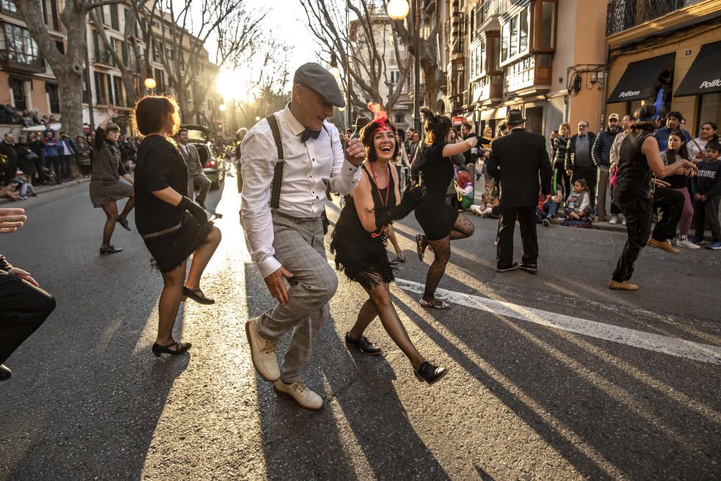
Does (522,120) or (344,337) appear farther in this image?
(522,120)

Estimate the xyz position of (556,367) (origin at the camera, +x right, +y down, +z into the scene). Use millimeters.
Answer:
(1287, 834, 3504)

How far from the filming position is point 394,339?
317 cm

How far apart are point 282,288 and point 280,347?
133 centimetres

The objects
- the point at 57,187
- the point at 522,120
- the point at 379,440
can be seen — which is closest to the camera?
the point at 379,440

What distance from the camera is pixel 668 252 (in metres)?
7.16

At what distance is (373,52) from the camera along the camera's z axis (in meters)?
23.4

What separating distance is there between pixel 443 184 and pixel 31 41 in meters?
41.2

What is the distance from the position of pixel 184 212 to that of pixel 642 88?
15.7m

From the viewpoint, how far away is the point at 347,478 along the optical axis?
2391 mm

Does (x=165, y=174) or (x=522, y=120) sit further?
(x=522, y=120)

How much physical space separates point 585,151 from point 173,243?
9.58 metres

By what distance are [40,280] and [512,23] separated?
21825 millimetres

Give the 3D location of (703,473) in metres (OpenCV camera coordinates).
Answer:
(1.53, 1.04, 2.38)

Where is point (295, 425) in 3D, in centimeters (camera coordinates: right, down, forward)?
(-34, 99, 285)

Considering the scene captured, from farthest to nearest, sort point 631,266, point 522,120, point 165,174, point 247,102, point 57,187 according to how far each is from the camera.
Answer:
point 247,102 → point 57,187 → point 522,120 → point 631,266 → point 165,174

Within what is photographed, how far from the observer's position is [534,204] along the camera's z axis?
6227 mm

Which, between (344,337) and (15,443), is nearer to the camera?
(15,443)

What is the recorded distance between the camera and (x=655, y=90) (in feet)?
50.5

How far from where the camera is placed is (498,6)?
1022 inches

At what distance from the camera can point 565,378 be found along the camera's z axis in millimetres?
3336

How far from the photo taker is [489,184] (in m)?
11.0

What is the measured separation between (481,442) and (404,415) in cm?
45
